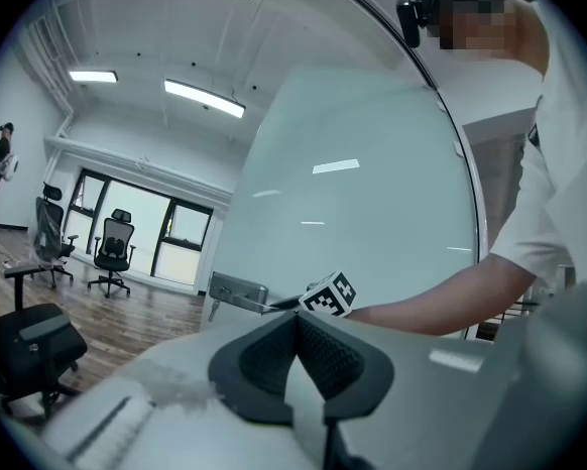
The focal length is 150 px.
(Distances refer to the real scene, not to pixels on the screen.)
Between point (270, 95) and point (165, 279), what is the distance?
3560mm

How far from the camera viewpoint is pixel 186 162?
2.250m

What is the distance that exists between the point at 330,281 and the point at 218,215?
9.503ft

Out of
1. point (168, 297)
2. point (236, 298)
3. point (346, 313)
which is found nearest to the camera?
point (346, 313)

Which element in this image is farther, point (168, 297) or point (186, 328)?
point (168, 297)

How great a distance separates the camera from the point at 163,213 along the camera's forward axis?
231.7 centimetres

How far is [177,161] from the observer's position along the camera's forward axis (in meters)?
2.168

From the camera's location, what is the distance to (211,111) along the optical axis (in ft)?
6.494

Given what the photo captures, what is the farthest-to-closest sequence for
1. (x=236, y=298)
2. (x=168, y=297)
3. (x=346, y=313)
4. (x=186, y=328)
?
(x=168, y=297) → (x=186, y=328) → (x=236, y=298) → (x=346, y=313)

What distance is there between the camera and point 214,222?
2.652 meters

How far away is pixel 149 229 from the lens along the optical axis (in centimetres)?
218.7

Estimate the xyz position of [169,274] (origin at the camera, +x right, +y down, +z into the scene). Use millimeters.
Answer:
(-2333, 771, 2372)

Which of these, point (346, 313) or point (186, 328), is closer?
point (346, 313)

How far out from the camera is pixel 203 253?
2.546 meters

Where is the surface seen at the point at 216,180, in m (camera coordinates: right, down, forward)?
(-1.433, -1.021, 2.549)

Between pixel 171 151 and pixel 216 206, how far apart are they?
1.340 meters

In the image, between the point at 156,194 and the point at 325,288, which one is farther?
the point at 156,194

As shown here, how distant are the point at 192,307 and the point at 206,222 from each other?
1564 millimetres

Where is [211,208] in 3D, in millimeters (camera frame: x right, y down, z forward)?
(-1601, -518, 2725)

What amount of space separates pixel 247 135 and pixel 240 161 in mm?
533

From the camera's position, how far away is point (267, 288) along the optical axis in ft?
1.323

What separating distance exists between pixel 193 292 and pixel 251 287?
9.241 feet

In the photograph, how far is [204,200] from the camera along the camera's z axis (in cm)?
256.4
